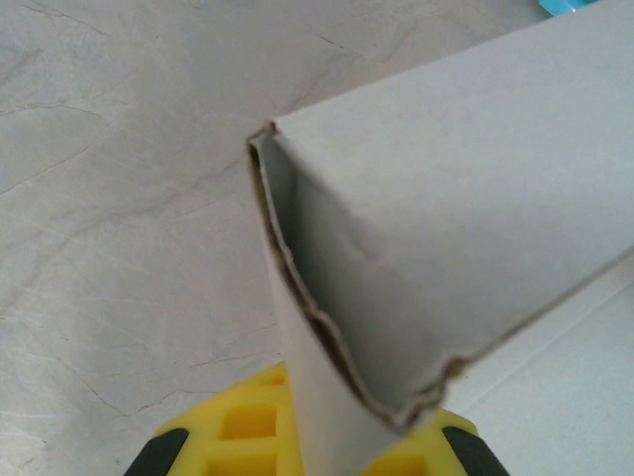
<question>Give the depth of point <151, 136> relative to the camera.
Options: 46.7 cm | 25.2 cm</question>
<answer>25.2 cm</answer>
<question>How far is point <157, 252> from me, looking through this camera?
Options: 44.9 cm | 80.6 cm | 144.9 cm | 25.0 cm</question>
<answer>25.0 cm</answer>
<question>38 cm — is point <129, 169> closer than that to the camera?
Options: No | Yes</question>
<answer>Yes</answer>
